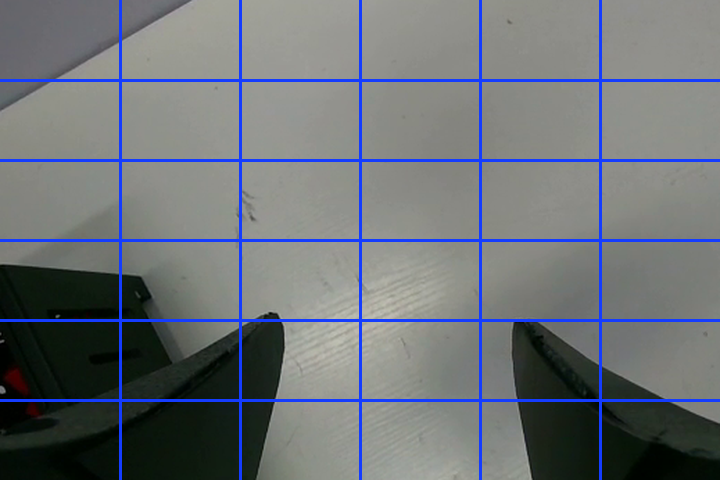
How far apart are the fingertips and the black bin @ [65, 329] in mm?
251 millimeters.
